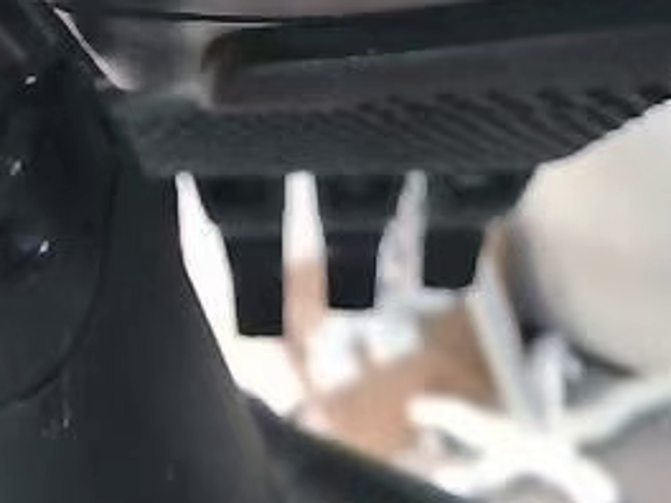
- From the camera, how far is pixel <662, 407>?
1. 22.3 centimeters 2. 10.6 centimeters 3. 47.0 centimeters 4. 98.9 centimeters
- 4
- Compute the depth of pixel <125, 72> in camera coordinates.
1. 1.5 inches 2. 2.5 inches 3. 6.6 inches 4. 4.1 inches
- 2
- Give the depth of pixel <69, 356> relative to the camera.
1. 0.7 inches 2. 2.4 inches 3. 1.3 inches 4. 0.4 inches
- 2
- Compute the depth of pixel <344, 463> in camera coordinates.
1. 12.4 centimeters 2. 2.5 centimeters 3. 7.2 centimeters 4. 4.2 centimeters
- 1
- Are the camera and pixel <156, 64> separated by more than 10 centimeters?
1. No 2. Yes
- 1
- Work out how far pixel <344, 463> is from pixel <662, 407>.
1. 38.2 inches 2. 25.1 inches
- 1
